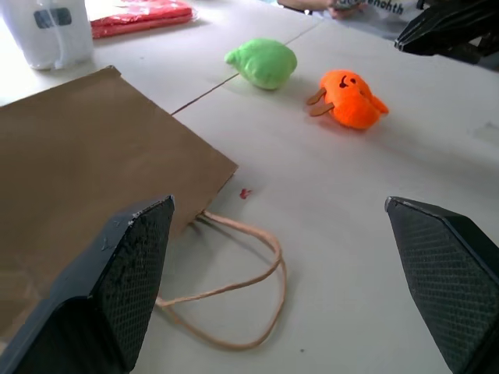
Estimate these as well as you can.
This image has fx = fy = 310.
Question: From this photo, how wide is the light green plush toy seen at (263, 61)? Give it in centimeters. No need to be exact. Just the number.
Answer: 7

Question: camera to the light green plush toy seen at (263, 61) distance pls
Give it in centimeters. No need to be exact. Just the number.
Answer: 39

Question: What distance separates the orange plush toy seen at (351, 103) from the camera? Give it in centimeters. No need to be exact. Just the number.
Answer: 36

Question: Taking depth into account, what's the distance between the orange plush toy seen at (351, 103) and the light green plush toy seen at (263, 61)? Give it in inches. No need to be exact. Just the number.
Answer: 5

